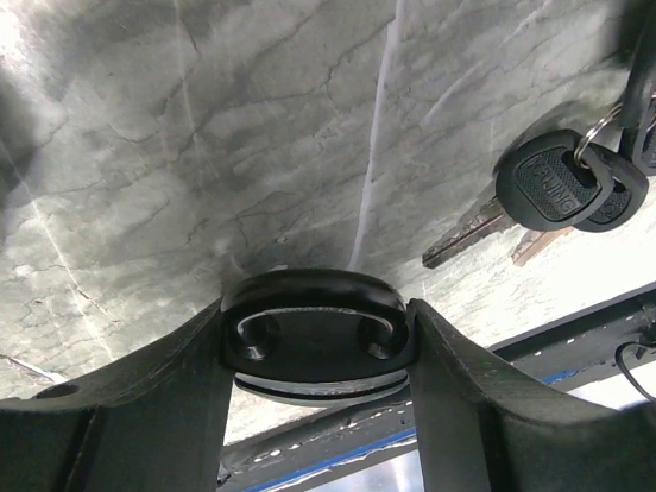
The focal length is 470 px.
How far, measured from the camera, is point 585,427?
4.1cm

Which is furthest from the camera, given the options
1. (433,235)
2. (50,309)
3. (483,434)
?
(433,235)

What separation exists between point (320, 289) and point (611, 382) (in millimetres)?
373

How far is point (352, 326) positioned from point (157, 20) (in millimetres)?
83

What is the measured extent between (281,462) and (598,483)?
0.299 metres

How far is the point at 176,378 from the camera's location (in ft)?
0.283

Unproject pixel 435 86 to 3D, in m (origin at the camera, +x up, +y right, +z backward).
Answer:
(0.036, 0.025, -0.105)

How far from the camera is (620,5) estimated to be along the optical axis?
0.101 meters

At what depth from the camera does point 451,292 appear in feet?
0.610

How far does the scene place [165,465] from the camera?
0.269ft

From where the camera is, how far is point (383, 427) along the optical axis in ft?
1.002

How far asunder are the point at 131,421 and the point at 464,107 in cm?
9.7

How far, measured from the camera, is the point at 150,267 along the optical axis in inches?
5.05

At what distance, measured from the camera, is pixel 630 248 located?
0.198m

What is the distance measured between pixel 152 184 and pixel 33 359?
0.083 m

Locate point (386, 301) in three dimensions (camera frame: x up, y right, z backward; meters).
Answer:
(-0.013, 0.014, -0.109)

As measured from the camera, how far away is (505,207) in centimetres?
13.4

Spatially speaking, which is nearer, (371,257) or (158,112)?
(158,112)

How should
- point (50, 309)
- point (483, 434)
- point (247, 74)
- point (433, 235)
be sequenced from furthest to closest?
point (433, 235) > point (50, 309) > point (247, 74) > point (483, 434)

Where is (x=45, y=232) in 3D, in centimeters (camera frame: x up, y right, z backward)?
(0.3, -6.6, -11.0)

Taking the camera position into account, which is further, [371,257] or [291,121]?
[371,257]

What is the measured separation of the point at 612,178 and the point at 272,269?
0.098 metres

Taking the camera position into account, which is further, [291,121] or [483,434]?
[291,121]
